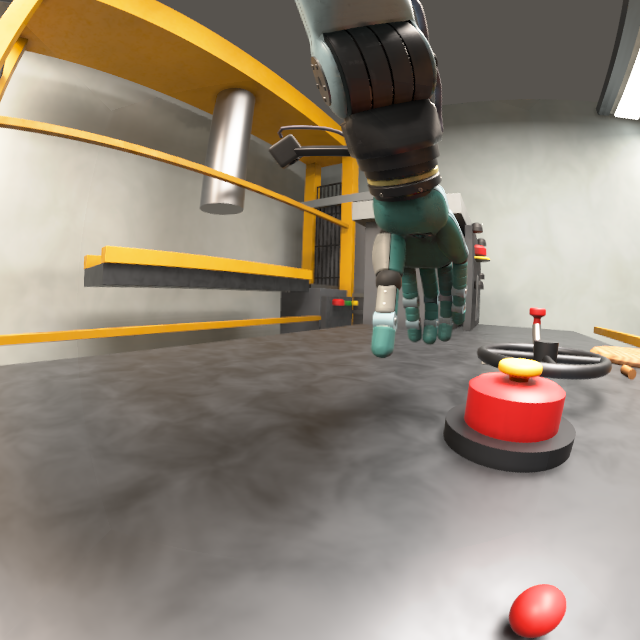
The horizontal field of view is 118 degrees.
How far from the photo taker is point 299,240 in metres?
3.10

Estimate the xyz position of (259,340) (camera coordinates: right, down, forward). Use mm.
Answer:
(-143, 48, 721)

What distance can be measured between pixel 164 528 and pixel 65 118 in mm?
2138

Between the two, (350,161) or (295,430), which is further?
(350,161)

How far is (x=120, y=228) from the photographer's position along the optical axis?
5.137ft

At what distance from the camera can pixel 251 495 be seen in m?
0.14

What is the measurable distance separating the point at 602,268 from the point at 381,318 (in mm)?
2647

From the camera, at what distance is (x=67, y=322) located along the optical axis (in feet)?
4.37

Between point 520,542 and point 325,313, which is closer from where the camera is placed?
point 520,542

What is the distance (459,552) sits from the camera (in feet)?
0.32

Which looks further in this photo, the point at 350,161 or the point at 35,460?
the point at 350,161

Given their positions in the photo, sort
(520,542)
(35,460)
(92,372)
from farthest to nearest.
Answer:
1. (92,372)
2. (35,460)
3. (520,542)

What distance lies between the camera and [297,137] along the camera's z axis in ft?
6.60

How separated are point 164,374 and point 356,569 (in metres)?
0.35

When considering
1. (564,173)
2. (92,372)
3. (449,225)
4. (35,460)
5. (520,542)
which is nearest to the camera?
(520,542)

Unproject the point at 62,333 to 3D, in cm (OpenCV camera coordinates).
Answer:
(-84.2, 4.4, 76.6)

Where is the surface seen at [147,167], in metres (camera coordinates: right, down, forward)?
(-1.135, -1.003, 1.646)

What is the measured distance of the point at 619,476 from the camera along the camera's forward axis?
0.376 feet

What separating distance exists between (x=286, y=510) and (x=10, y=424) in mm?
238

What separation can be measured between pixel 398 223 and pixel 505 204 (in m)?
2.54

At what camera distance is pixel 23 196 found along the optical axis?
1007 mm

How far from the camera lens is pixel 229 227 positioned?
2.32 m

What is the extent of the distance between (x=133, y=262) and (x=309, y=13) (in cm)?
111.0
